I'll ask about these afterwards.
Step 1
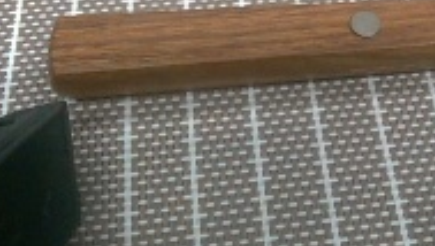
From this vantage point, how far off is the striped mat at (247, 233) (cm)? 9.5 centimeters
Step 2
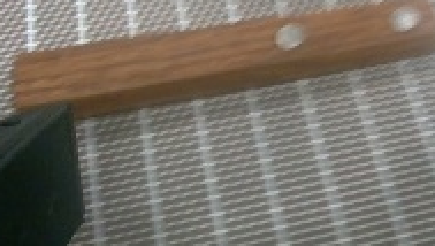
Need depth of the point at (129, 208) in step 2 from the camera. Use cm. 11.4 centimeters
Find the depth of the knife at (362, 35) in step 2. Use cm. 11.2 centimeters
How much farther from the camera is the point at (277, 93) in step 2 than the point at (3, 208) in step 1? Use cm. 4.8 centimeters
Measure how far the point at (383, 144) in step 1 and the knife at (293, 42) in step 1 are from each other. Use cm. 2.7 centimeters
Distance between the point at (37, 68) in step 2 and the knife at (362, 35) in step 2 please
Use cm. 7.3 centimeters
